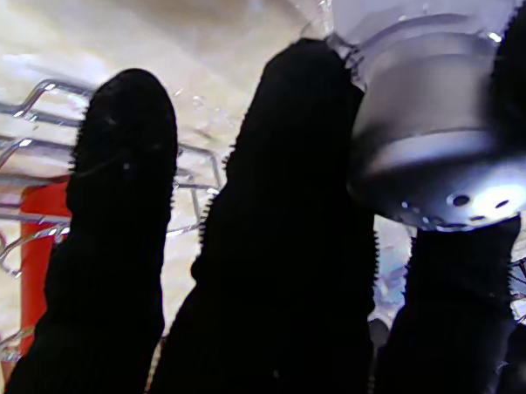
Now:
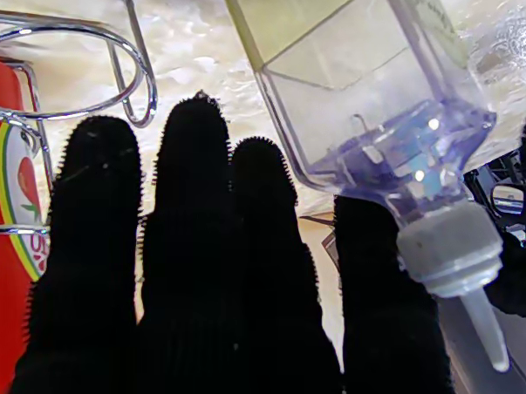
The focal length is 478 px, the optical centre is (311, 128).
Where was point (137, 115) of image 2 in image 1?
[181, 227]
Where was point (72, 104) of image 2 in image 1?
hidden
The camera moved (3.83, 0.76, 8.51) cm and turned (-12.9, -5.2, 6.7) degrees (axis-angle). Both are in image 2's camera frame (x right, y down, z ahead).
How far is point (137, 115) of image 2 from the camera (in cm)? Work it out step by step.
Same point in image 1: (181, 227)
Lens distortion: small
Corrected for the turn = (181, 227) rotated by (12.9, 5.2, -6.7) degrees = (235, 129)
Shift in x = 235 - 137 = 98 px
Pixels from centre = 235 - 311 = -76 px
Depth = (focal length * move right - pixels from centre * move ahead) / shift = (478 * 3.83 - (-76) * 8.51) / 98 = (1830.74 - (-646.76)) / 98 = 2477.5 / 98 = 25.3 cm
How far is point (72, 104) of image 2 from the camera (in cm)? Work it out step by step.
Same point in image 1: hidden, so can't triangulate
Depth ≈ 22.4 cm
